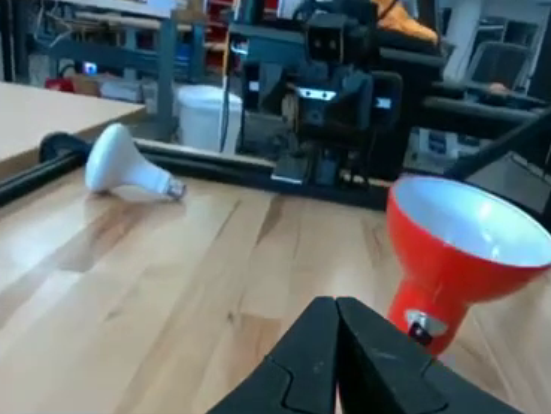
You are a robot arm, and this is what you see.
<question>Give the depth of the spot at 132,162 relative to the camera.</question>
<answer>25.4 in</answer>
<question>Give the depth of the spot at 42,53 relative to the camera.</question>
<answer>128.0 in</answer>
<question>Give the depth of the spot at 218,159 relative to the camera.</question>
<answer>32.2 in</answer>
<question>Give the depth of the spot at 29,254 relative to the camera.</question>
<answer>18.5 in</answer>
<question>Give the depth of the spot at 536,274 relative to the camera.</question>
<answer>12.2 in</answer>
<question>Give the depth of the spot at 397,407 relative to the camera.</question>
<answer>2.4 in</answer>
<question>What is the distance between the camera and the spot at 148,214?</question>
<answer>23.7 in</answer>
